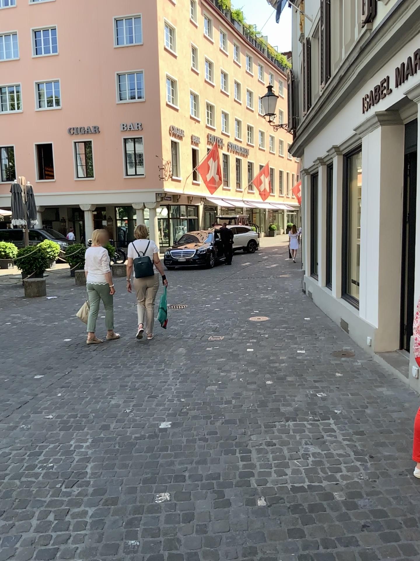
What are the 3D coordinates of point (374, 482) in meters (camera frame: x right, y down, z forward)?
(0.97, 1.21, 2.78)

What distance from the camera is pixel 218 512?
2570 mm

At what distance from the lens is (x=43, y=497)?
280 cm

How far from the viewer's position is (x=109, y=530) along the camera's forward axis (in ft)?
8.13

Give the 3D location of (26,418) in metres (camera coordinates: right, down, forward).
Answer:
(-1.58, 1.20, 4.00)

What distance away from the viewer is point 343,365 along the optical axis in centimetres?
495

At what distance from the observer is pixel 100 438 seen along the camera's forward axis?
11.7 feet

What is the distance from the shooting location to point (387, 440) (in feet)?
10.8

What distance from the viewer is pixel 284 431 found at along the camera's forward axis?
3508mm

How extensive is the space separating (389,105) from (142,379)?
3.67 metres

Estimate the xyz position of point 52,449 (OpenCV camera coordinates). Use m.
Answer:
(-1.16, 1.25, 3.42)

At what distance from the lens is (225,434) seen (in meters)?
3.52

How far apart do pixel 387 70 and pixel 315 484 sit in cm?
406

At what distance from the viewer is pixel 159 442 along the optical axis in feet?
11.3
